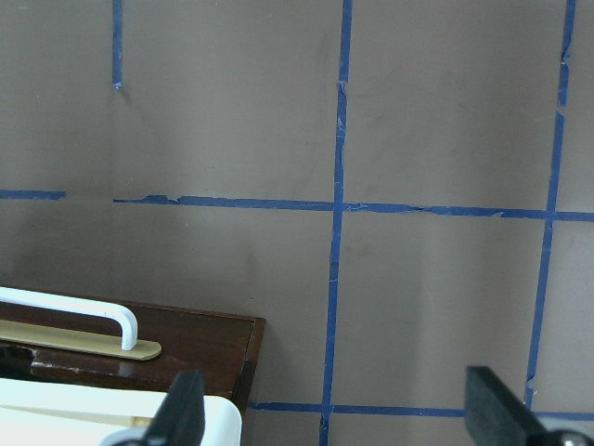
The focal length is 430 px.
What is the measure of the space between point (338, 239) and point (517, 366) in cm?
25.9

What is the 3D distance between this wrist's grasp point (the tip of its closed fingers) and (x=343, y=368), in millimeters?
360

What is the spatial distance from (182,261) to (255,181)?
0.403 ft

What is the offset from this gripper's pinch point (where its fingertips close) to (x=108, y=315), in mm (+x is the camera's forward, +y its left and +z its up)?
(174, 162, -14)

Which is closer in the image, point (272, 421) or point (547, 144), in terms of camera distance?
point (547, 144)

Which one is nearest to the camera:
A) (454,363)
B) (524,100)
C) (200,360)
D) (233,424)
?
(233,424)

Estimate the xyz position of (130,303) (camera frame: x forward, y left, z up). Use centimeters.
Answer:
(48.4, 19.4, -9.4)

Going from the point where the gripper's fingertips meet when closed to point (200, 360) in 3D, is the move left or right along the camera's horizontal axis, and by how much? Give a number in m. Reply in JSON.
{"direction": "left", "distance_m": 0.098}

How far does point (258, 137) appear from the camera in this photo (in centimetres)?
46.7

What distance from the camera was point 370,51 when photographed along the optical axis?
1.497 ft

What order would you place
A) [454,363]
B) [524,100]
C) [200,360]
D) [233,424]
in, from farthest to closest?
[454,363]
[524,100]
[200,360]
[233,424]

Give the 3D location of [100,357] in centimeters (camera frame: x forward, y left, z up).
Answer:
(33.3, 15.7, -10.7)

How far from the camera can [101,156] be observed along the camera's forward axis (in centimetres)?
47.0

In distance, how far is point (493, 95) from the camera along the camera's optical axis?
462 millimetres

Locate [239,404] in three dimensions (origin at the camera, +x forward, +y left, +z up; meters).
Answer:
(0.315, 0.046, -0.135)

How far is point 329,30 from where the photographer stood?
0.454 m

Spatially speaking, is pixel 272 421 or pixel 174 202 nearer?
pixel 174 202

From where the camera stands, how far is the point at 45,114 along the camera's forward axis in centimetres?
46.4

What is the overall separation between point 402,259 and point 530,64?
0.250m

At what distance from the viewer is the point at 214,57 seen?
45.7 cm

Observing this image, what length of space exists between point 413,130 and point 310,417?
35.1 centimetres

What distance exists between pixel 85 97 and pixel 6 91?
86 millimetres

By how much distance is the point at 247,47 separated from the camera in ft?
1.496

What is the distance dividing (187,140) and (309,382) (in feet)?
1.013

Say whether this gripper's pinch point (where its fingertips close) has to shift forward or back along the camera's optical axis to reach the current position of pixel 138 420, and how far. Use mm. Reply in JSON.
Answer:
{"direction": "forward", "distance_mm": 97}

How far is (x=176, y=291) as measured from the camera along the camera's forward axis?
1.601 feet
